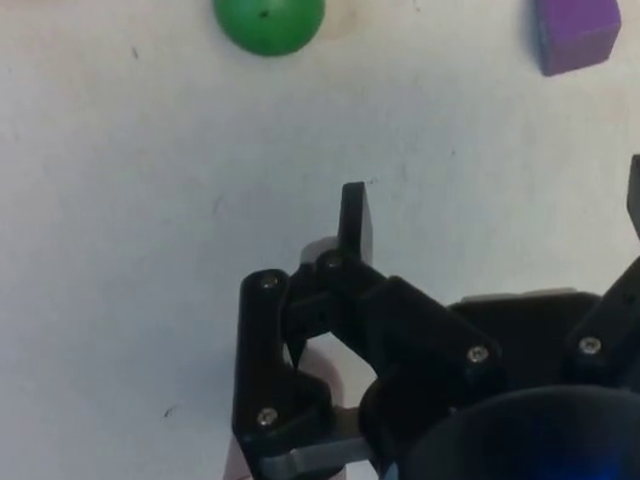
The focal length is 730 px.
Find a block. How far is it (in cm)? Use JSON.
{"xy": [580, 21], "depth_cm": 30.0}
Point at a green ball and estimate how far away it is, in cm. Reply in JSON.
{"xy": [268, 21], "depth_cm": 28.1}
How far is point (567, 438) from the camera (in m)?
0.112
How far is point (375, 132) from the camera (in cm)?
36.1
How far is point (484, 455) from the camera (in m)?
0.115
